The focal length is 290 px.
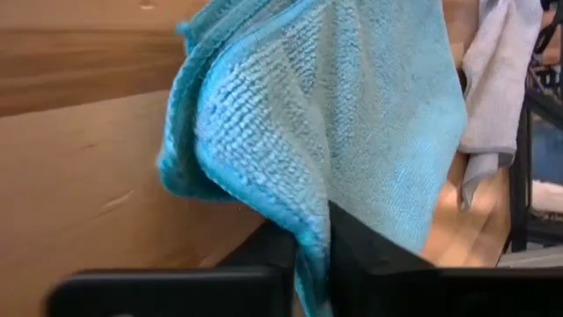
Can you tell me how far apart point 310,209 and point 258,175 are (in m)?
0.02

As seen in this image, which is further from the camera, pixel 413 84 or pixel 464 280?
pixel 413 84

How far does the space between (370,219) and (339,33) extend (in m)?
0.09

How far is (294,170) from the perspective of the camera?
90 millimetres

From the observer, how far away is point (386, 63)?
6.44 inches

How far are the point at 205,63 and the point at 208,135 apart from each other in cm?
2.4

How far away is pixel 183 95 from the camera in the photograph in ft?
0.29

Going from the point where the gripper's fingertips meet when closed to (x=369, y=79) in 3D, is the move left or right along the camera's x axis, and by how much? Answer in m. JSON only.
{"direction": "right", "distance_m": 0.036}

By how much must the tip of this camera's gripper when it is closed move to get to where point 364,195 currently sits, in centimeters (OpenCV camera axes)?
(3.1, -0.1, 3.5)

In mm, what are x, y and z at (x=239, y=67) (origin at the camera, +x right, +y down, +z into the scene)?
(-14, -29, 89)

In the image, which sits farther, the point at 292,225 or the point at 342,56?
the point at 342,56

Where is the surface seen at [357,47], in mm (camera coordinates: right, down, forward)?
(36, -55, 136)

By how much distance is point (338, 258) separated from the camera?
3.00 inches

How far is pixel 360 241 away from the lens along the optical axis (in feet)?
0.23

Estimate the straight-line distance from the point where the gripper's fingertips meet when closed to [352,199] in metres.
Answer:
0.04

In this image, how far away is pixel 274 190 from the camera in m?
0.09

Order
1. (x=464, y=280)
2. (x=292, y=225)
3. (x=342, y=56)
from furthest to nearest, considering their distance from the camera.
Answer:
(x=342, y=56)
(x=292, y=225)
(x=464, y=280)

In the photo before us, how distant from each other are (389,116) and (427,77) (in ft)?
0.19

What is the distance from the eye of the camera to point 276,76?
9.8 centimetres

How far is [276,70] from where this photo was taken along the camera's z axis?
9.8 cm

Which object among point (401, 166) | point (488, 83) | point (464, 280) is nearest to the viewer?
point (464, 280)

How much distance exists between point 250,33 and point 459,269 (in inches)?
3.49

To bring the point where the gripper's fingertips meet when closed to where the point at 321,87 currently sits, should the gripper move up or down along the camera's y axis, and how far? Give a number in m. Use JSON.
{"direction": "up", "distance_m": 0.051}

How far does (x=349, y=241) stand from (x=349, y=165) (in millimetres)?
73

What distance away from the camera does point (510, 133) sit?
0.31 m

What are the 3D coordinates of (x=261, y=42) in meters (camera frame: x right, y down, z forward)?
(-0.007, -0.040, 0.096)

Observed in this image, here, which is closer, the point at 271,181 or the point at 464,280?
the point at 464,280
